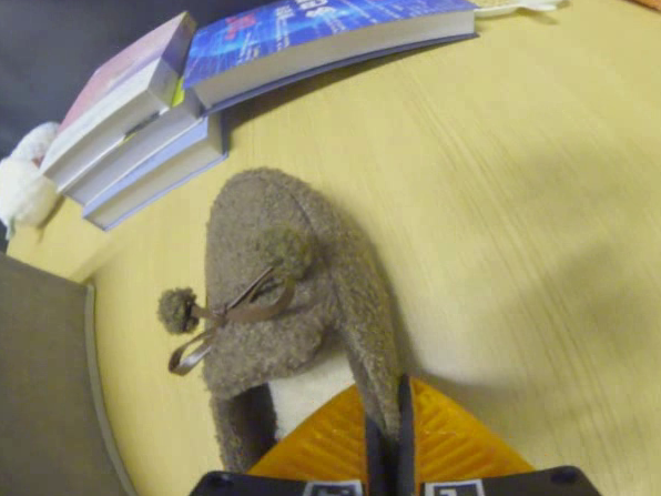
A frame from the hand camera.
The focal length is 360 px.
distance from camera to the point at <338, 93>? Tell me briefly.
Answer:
The depth is 29.5 cm.
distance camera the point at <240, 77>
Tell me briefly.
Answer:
Looks like 27.2 cm.
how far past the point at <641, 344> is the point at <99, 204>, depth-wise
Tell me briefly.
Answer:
The point at <99, 204> is farther by 17.3 cm.
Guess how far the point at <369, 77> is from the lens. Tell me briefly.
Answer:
The point at <369, 77> sits about 29.1 cm away.
